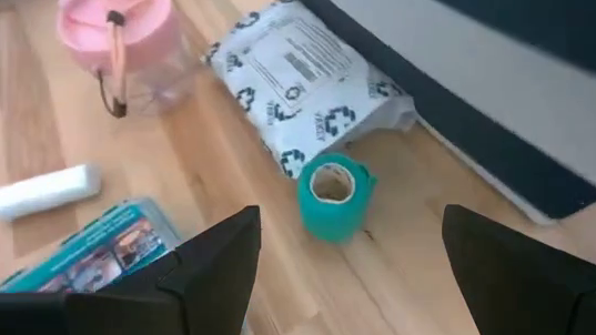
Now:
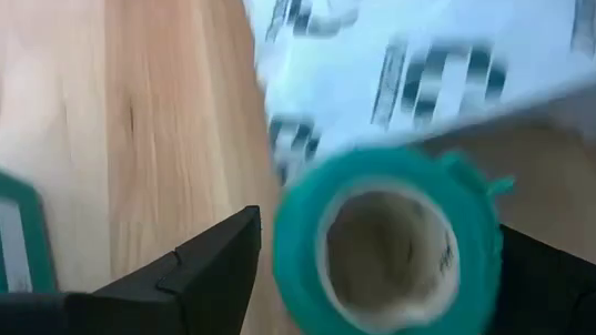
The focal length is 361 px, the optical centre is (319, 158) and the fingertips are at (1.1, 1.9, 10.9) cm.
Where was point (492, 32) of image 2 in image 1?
[346, 101]
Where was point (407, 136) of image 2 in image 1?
[332, 141]
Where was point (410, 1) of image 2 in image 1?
[317, 98]
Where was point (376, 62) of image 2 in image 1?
[313, 120]
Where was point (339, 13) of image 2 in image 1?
[294, 109]
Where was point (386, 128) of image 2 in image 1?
[324, 140]
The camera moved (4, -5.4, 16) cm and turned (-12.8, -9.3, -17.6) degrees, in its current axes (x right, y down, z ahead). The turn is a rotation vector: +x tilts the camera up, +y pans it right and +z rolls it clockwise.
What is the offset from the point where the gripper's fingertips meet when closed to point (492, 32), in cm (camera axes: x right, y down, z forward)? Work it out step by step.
Match in image 1: (346, 101)
Lens distortion: small
Corrected for the turn = (346, 101) rotated by (12.8, 9.3, 17.6) degrees = (440, 34)
Shift in x = 440 − 492 = -52 px
Pixels from centre = 440 − 319 = 121 px
Depth = (focal length × move right − pixels from centre × move ahead) / shift = (361 × 4 − 121 × 16) / (-52) = (1444 − 1936) / (-52) = -492 / (-52) = 9.5 cm
Right of the camera = (x − centre x) × depth / focal length = (492 − 319) × 9.5 / 361 = 4.6 cm
Down from the camera = (y − centre y) × depth / focal length = (32 − 158) × 9.5 / 361 = -3.3 cm
Offset = (right, down, depth) − fingertips = (4.6, -3.3, 9.5) − (1.1, 1.9, 10.9) = (3.5, -5.2, -1.4) cm
If I closed now, would that point be between the fingertips? no
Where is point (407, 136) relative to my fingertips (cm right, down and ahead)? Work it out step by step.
Match in image 1: (332, 141)
Lens distortion: small
Corrected for the turn = (332, 141) rotated by (12.8, 9.3, 17.6) degrees = (410, 72)
Shift in y = 72 − 136 = -64 px
Pixels from centre = 72 − 158 = -86 px
Depth = (focal length × move down − pixels from centre × move ahead) / shift = (361 × (-5.4) − (-86) × 16) / (-64) = (-1949.4 − (-1376)) / (-64) = -573.4 / (-64) = 9.0 cm
Right of the camera = (x − centre x) × depth / focal length = (407 − 319) × 9.0 / 361 = 2.2 cm
Down from the camera = (y − centre y) × depth / focal length = (136 − 158) × 9.0 / 361 = -0.5 cm
Offset = (right, down, depth) − fingertips = (2.2, -0.5, 9.0) − (1.1, 1.9, 10.9) = (1.1, -2.4, -1.9) cm
If I closed now, would that point be between the fingertips? no
